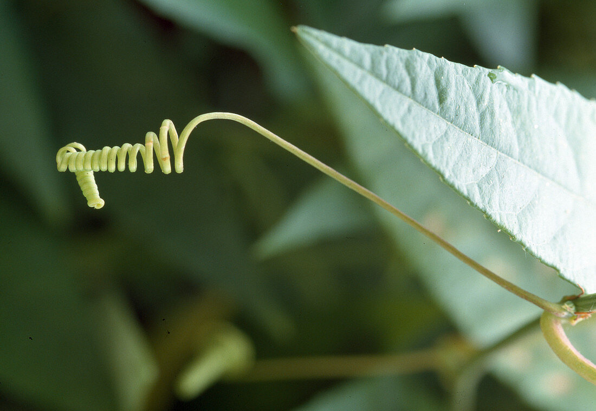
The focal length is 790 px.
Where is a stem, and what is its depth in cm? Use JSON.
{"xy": [375, 199], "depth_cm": 12.3}
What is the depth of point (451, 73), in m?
0.12
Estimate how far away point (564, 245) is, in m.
0.12
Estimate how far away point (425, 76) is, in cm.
11.5
